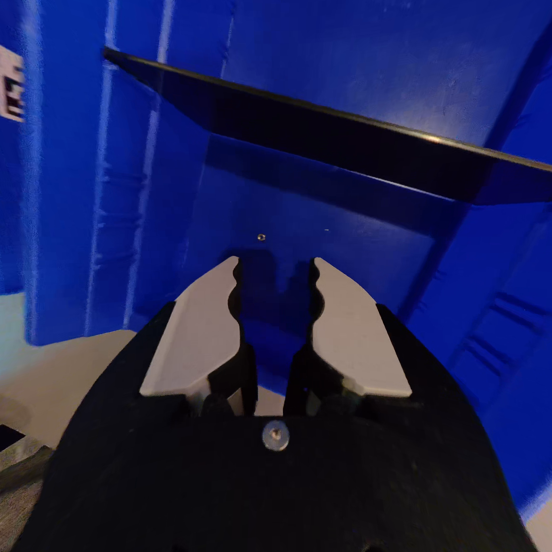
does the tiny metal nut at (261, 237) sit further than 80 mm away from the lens Yes
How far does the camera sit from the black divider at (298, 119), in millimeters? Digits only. 97
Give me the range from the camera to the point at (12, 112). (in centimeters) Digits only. 15.8
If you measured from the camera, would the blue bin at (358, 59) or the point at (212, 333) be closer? point at (212, 333)
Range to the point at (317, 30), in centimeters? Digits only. 14.2
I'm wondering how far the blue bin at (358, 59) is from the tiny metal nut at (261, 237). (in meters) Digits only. 0.125
